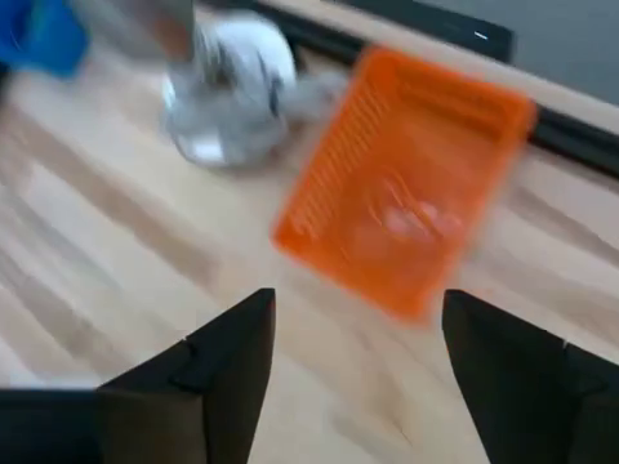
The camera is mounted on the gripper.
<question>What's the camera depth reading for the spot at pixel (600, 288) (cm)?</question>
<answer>Approximately 26 cm</answer>
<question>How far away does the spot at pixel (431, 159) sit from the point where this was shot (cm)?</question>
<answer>Approximately 31 cm</answer>
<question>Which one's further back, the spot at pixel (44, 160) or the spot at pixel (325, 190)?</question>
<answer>The spot at pixel (44, 160)</answer>
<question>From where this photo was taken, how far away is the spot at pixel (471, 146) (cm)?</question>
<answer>Approximately 30 cm</answer>
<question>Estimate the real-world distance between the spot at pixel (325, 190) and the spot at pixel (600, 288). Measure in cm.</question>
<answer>Approximately 19 cm</answer>
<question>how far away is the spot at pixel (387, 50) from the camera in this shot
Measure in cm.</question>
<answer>Approximately 27 cm</answer>
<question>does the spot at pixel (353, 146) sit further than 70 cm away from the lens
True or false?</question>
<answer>False</answer>
